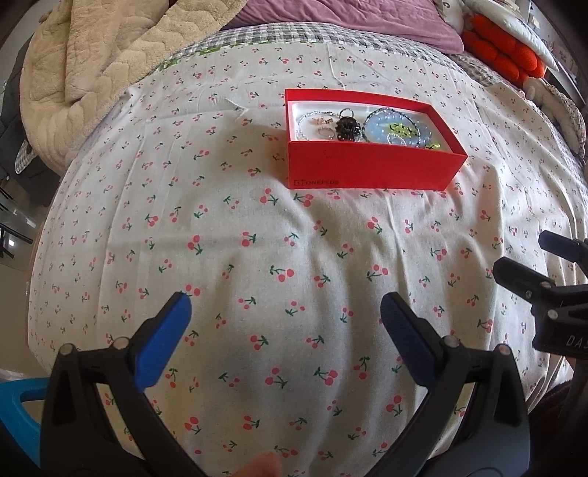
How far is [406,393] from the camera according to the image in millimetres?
120

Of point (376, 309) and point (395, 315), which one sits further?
point (376, 309)

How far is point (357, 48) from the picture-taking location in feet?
0.996

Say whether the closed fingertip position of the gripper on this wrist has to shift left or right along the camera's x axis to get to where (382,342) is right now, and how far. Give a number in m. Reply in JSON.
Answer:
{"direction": "right", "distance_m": 0.073}

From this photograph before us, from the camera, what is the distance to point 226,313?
155 millimetres

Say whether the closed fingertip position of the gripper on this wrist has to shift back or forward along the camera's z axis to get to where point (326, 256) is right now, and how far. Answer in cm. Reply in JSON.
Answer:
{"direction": "forward", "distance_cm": 4.8}

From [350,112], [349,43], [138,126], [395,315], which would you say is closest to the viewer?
[395,315]

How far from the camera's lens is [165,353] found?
7.4cm

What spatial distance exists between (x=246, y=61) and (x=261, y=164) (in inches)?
10.03

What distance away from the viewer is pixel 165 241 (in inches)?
7.31

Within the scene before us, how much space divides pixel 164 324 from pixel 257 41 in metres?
0.461

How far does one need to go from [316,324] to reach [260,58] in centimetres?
40.5

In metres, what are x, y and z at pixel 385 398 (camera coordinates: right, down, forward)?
(0.075, 0.124, 0.121)

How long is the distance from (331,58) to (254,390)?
0.467 metres

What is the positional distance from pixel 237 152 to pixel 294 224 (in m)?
0.101

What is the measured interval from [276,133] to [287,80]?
0.360 ft

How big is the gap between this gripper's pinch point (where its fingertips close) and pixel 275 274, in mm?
40

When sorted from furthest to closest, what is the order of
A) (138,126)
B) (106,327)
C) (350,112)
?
(138,126) → (350,112) → (106,327)

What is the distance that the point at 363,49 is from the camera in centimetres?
30.4

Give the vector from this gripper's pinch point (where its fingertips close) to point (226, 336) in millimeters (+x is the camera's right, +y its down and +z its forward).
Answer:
(-42, 40, 16)

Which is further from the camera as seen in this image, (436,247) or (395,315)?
(436,247)

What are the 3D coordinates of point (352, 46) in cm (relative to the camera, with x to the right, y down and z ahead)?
(12.7, -34.6, 30.3)

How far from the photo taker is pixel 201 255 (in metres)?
0.178

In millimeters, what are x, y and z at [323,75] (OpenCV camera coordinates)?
(66, -262, 309)

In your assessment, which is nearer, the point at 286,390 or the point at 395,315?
the point at 395,315

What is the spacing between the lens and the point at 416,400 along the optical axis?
0.115m

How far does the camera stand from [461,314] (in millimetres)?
143
